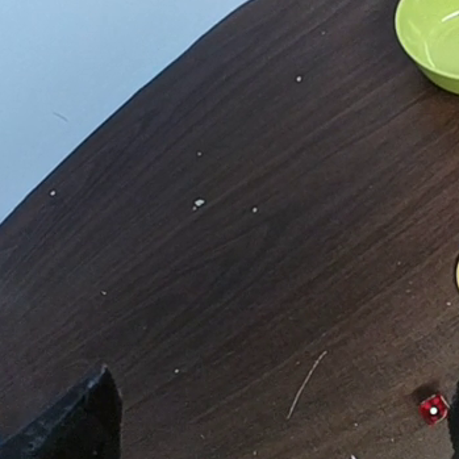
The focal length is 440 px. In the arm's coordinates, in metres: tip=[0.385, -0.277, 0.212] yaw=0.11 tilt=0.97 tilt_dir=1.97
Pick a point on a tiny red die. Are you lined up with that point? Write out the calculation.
Tiny red die: pixel (433, 409)
Going straight down, the gripper lands at: (402, 389)
Offset right in the image ≈ 0.019 m
Offset up in the image ≈ -0.015 m
Image right, in the arm's axes = (cos(yaw), sin(yaw)) = (cos(0.11), sin(0.11)) = (0.994, 0.110)
Image up, in the arm's axes = (-sin(yaw), cos(yaw)) = (-0.110, 0.994)
Move = offset right · image right + offset up · image up = 0.019 · (0.994, 0.110) + (-0.015) · (-0.110, 0.994) = (0.021, -0.013) m
New position = tip + move = (0.385, -0.277) + (0.021, -0.013) = (0.406, -0.290) m
Distance to move = √(0.021² + (-0.013)²) = 0.025 m
Lined up (within 0.02 m)? 0.025 ≥ 0.02, so no
